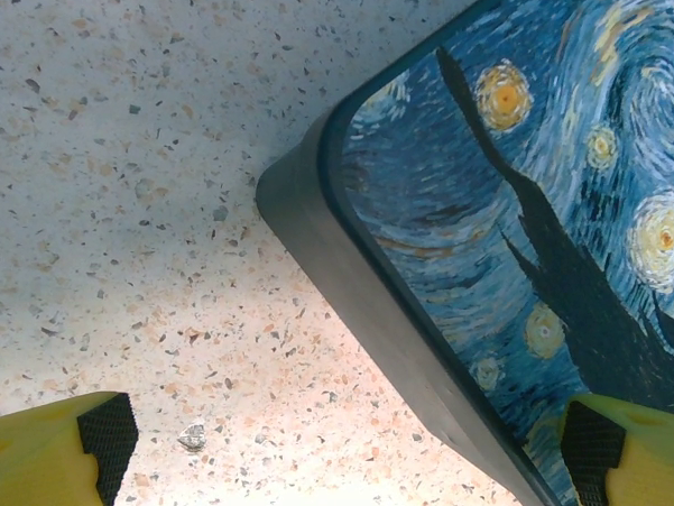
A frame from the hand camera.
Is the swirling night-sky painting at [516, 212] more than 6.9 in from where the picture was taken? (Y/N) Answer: N
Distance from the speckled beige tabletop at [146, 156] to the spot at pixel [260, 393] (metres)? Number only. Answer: 0.083
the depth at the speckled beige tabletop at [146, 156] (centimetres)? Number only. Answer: 13.0
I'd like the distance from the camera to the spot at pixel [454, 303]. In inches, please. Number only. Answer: 3.3
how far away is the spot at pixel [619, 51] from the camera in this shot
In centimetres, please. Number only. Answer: 9.6
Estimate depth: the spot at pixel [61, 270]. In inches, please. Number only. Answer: 4.8
